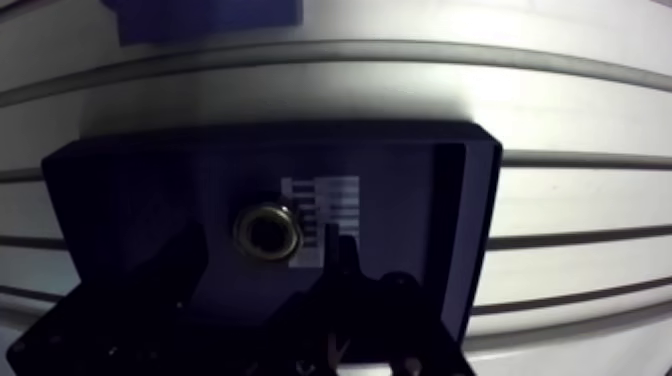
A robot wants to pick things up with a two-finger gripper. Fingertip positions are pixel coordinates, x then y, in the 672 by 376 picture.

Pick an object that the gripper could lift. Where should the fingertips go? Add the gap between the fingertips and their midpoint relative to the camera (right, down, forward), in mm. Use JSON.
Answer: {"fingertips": [[205, 235], [339, 228]], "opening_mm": 69, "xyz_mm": [-30, 17, 186]}

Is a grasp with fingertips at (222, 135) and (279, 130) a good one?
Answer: No

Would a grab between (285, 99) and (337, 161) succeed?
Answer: Yes

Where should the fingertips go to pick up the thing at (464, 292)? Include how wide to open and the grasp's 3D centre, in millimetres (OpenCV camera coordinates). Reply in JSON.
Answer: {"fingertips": [[247, 103], [253, 160]], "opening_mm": 26, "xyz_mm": [-35, -28, 162]}

